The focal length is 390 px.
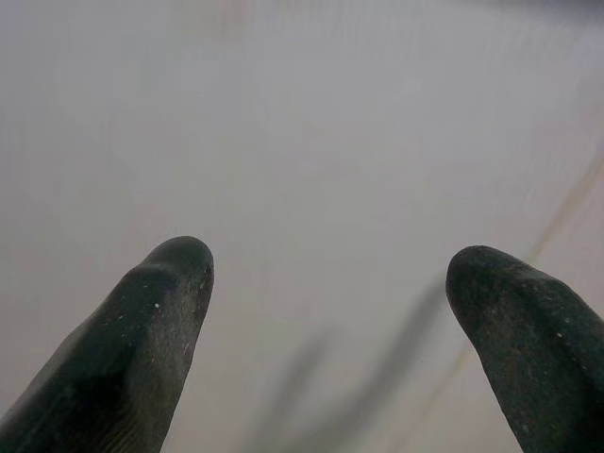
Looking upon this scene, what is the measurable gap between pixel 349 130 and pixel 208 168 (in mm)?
83

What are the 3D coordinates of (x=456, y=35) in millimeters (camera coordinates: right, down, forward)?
(67, -83, 169)

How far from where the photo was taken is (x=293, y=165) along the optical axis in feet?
0.70

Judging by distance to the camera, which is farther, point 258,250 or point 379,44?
point 258,250

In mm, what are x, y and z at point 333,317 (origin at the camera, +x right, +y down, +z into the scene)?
(21, 71, 289)

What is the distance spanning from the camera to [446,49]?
0.568 ft

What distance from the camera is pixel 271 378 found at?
1.133 feet

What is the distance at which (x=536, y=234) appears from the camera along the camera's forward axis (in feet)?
0.76

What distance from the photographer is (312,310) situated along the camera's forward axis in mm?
286

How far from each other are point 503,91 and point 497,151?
0.03 metres

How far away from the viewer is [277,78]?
0.19m

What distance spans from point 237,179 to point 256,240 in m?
0.04

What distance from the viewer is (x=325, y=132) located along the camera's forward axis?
0.660 feet

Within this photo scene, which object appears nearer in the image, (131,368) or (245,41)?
(131,368)

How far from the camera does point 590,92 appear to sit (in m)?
0.18

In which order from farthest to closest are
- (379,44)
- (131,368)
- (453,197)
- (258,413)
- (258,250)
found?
(258,413)
(258,250)
(453,197)
(379,44)
(131,368)

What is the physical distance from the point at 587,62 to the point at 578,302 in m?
0.15

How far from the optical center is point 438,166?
0.683ft

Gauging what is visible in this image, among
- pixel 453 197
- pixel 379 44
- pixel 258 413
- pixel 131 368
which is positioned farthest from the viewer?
pixel 258 413

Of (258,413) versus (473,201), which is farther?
(258,413)

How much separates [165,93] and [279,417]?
33.1 centimetres

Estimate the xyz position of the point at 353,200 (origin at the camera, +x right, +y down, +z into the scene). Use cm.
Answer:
(2.8, -1.3, 22.5)

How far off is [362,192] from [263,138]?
6.4 centimetres
